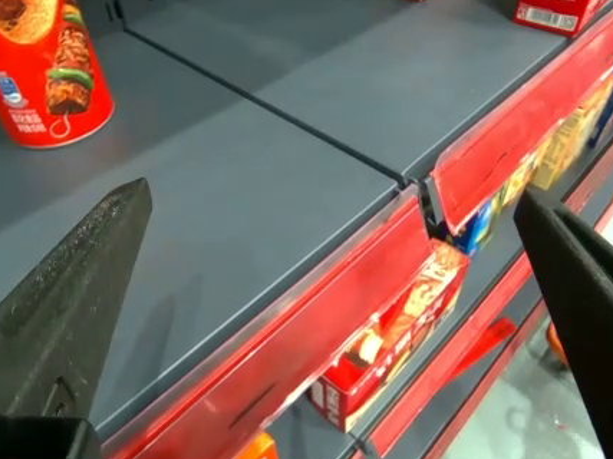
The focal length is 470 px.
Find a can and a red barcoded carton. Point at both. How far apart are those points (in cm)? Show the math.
Can: pixel (3, 6), depth: about 21.8 cm
Red barcoded carton: pixel (368, 366), depth: about 49.3 cm
Difference in the image plane: about 32.7 cm
Depth difference = 49.3 - 21.8 = 27.5 cm
Distance = sqrt(difference in the image plane^2 + depth difference^2) = sqrt(32.7^2 + 27.5^2) = 42.7 cm
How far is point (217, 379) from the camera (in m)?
0.174
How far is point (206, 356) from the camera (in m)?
0.178
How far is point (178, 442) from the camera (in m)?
0.167
